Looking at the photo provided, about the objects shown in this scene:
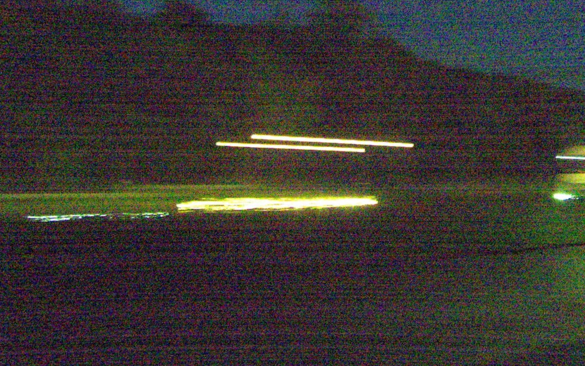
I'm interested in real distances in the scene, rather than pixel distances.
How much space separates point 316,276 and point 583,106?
261 feet

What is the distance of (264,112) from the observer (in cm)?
3078

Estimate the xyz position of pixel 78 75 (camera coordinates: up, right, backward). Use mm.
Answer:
(6120, -12741, -29403)

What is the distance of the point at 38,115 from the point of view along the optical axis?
74.7 feet

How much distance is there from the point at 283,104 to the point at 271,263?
1092 inches

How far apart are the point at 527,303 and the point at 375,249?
1632mm

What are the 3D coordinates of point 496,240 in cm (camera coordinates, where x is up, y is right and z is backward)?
(-49, 185, -451)

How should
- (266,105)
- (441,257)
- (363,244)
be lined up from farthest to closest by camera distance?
1. (266,105)
2. (441,257)
3. (363,244)

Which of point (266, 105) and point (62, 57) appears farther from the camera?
point (62, 57)

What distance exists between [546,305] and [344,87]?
35734mm

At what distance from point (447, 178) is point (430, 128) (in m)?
31.5

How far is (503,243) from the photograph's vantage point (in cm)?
453

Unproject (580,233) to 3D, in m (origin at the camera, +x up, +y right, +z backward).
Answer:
(-0.50, 2.98, -5.14)

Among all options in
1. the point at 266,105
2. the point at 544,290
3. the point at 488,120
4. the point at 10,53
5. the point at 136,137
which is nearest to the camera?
the point at 544,290

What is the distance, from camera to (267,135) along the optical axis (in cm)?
2855

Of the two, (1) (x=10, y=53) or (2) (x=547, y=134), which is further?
(2) (x=547, y=134)

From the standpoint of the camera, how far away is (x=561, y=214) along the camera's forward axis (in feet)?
17.4

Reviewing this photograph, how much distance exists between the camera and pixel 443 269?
391 cm

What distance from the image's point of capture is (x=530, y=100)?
6356 cm

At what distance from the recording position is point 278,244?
3.54 meters

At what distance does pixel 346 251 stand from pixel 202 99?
25.5 meters

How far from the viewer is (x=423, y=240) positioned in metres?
4.10

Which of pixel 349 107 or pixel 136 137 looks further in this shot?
pixel 349 107
